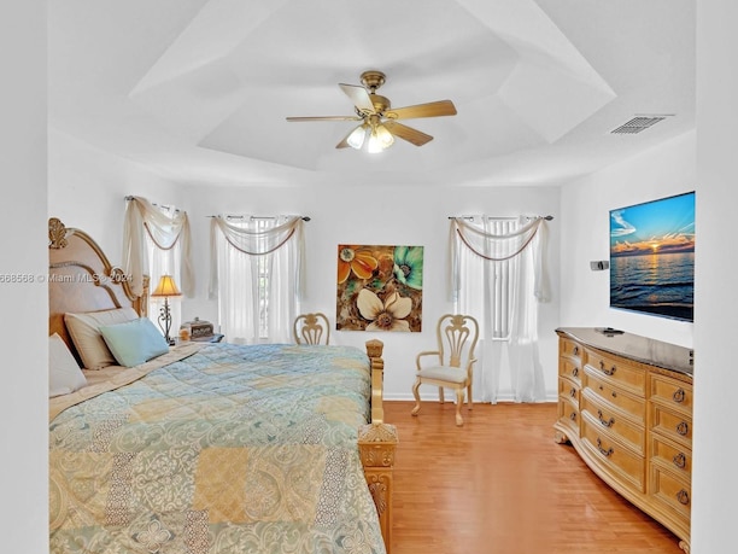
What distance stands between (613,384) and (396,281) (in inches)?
107

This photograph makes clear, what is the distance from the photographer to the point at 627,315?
3.89m

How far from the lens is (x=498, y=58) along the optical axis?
2.82 m

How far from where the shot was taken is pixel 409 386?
209 inches

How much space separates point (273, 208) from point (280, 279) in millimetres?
879

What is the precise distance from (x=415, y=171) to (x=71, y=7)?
10.5 ft

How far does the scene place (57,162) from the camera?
126 inches

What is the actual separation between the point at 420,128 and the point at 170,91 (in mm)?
2100

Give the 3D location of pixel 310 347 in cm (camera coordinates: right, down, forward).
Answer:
(-52, 62, 382)

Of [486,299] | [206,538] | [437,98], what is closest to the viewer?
[206,538]

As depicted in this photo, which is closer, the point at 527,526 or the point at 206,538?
the point at 206,538

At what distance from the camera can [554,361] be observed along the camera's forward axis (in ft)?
17.4

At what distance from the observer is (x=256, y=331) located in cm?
529

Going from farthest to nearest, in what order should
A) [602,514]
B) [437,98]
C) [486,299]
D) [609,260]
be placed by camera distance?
[486,299] > [609,260] > [437,98] > [602,514]

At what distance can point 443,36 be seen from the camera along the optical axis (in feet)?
8.40

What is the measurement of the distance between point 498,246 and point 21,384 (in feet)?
16.5

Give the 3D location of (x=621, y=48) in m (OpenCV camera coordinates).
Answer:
(1.19, -1.08, 2.07)

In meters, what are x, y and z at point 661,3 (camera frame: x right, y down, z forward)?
(1.17, -1.10, 1.76)

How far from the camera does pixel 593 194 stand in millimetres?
4487

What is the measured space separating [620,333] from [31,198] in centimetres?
411

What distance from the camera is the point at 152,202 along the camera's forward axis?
456 centimetres

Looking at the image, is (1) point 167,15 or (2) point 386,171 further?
(2) point 386,171

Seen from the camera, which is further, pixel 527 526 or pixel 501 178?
pixel 501 178
